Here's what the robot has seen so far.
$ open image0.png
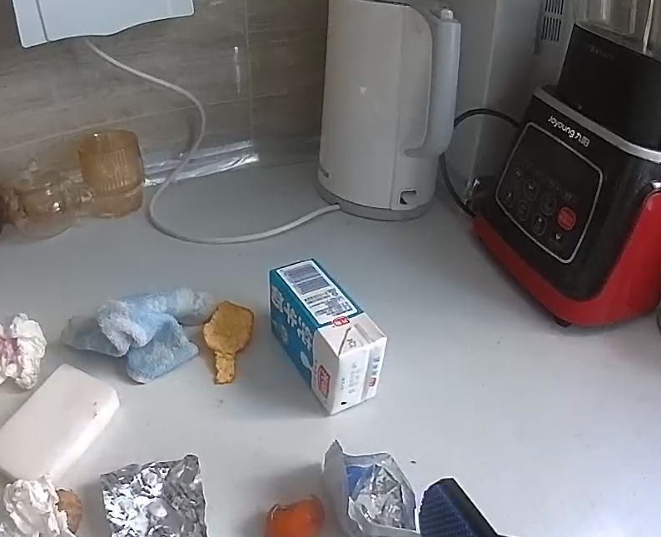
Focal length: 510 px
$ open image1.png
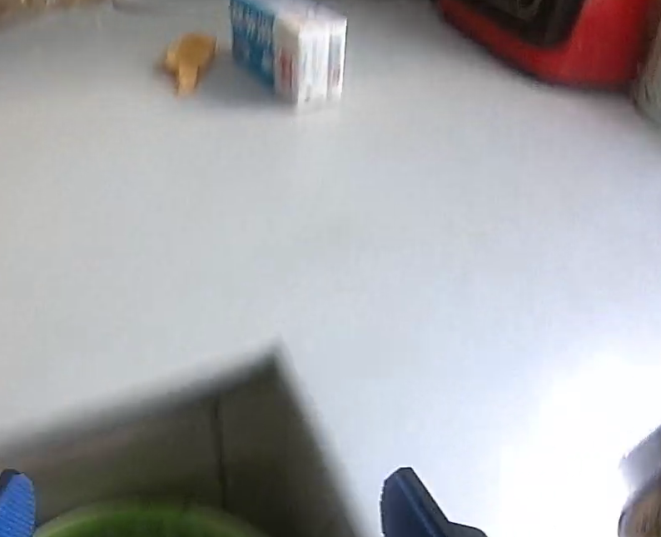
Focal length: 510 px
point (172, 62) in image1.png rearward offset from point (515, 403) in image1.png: 156 mm
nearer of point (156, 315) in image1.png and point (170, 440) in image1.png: point (156, 315) in image1.png
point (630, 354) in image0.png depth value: 463 mm
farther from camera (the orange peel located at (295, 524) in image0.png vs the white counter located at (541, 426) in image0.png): the white counter
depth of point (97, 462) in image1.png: 256 mm
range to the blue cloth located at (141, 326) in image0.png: 355 mm
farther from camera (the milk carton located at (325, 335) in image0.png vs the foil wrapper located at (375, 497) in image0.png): the milk carton
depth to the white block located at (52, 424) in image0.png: 314 mm
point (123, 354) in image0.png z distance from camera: 371 mm
